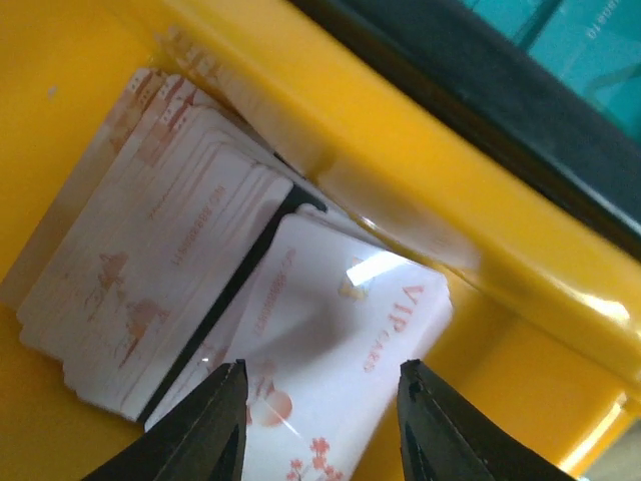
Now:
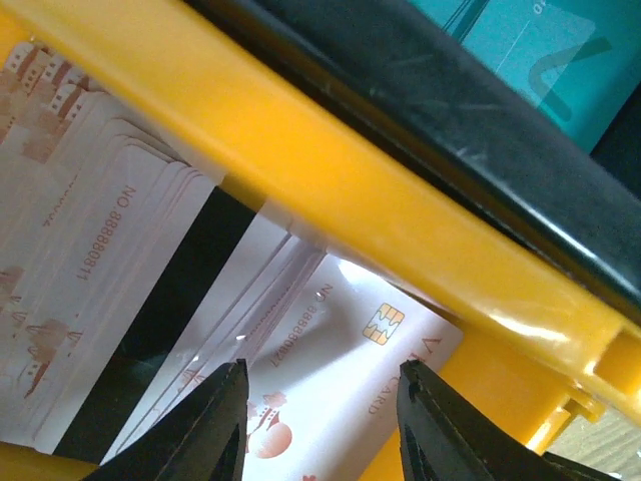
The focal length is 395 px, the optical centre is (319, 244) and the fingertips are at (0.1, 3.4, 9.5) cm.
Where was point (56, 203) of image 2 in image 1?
[160, 200]
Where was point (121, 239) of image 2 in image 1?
[210, 232]
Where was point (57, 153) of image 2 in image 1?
[164, 158]
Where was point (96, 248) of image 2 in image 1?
[189, 238]
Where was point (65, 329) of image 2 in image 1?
[157, 307]
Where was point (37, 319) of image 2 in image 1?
[135, 298]
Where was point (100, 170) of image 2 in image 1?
[198, 172]
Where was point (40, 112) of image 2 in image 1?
[153, 123]
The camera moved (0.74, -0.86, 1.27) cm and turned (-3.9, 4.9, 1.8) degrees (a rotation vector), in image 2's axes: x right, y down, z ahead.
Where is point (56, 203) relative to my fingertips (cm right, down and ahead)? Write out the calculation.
Same point in image 1: (160, 200)
Lens distortion: small
Without the rotation = (160, 200) rotated by (3.9, -4.9, -1.8) degrees = (116, 176)
Parallax in x = 116 − 56 = 60 px
Pixels from centre = 116 − 319 = -203 px
Depth = (focal length × move right − pixels from centre × move ahead) ÷ parallax = (395 × 0.74 − (-203) × 1.27) ÷ 60 = (292.3 − (-257.81)) ÷ 60 = 550.11 ÷ 60 = 9.2 cm
Right of the camera = (x − centre x) × depth ÷ focal length = (56 − 319) × 9.2 ÷ 395 = -6.1 cm
Down from the camera = (y − centre y) × depth ÷ focal length = (203 − 244) × 9.2 ÷ 395 = -1.0 cm
Offset = (right, down, depth) − fingertips = (-6.1, -1.0, 9.2) − (0.1, 3.4, 9.5) = (-6.2, -4.4, -0.3) cm
If I closed now, would that point be between the fingertips? no
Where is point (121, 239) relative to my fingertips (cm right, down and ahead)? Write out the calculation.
Same point in image 1: (210, 232)
Lens distortion: small
Without the rotation = (210, 232) rotated by (3.9, -4.9, -1.8) degrees = (171, 208)
Parallax in x = 171 − 121 = 50 px
Pixels from centre = 171 − 319 = -148 px
Depth = (focal length × move right − pixels from centre × move ahead) ÷ parallax = (395 × 0.74 − (-148) × 1.27) ÷ 50 = (292.3 − (-187.96)) ÷ 50 = 480.26 ÷ 50 = 9.6 cm
Right of the camera = (x − centre x) × depth ÷ focal length = (121 − 319) × 9.6 ÷ 395 = -4.8 cm
Down from the camera = (y − centre y) × depth ÷ focal length = (239 − 244) × 9.6 ÷ 395 = -0.1 cm
Offset = (right, down, depth) − fingertips = (-4.8, -0.1, 9.6) − (0.1, 3.4, 9.5) = (-4.9, -3.5, 0.1) cm
If I closed now, would that point be between the fingertips? no
